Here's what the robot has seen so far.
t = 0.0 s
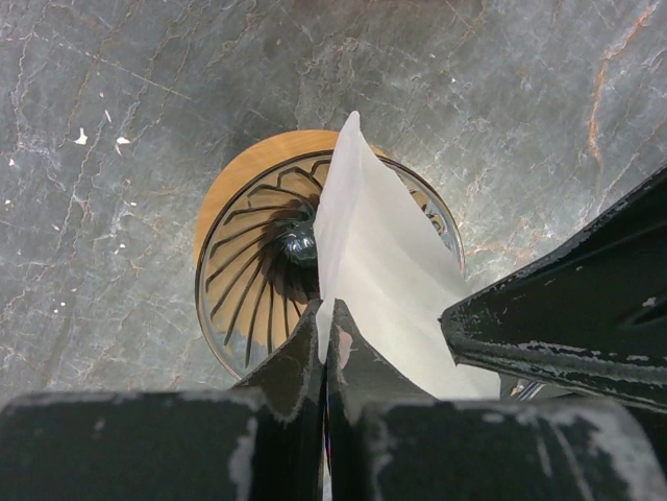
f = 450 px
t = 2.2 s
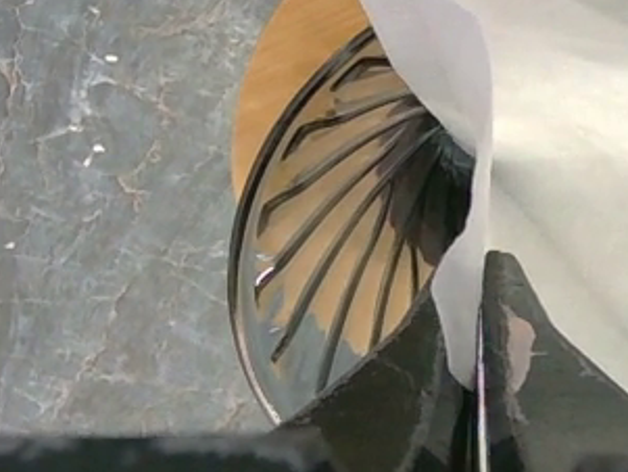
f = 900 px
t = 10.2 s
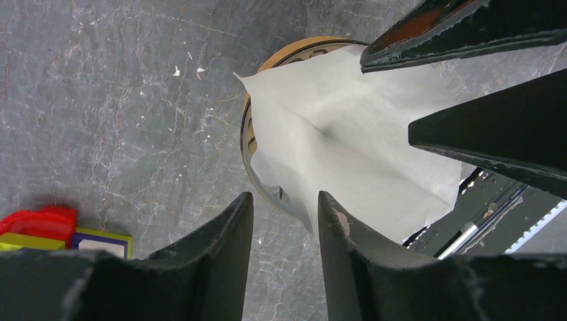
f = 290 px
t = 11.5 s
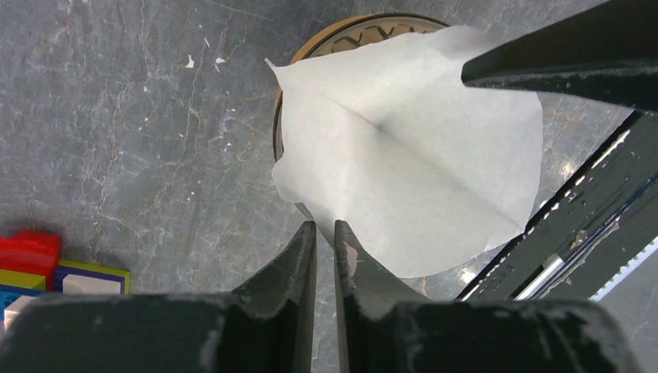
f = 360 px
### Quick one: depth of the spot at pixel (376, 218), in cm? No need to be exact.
Around 16 centimeters.

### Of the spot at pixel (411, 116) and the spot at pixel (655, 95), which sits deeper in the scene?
The spot at pixel (411, 116).

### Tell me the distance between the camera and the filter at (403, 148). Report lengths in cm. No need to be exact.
Around 18 centimeters.

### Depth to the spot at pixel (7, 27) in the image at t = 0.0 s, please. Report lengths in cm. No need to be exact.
Around 27 centimeters.

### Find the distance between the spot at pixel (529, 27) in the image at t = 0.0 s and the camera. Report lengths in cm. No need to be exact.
Around 33 centimeters.

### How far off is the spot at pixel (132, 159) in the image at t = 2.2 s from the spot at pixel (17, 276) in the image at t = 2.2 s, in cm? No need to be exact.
Around 6 centimeters.

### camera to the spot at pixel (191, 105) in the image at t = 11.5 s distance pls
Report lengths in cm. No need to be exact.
Around 32 centimeters.

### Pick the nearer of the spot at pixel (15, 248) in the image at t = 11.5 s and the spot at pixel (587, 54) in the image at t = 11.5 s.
The spot at pixel (587, 54) in the image at t = 11.5 s.

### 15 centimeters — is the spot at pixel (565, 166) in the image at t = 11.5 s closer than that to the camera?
No.

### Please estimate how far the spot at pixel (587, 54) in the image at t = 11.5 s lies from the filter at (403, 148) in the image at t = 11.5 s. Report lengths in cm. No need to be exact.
Around 9 centimeters.

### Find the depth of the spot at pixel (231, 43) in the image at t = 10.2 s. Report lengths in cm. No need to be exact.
Around 30 centimeters.

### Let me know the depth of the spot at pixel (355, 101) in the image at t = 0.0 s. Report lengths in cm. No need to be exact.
Around 32 centimeters.

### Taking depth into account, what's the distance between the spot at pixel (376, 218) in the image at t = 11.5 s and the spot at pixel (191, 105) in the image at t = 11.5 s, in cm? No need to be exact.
Around 23 centimeters.

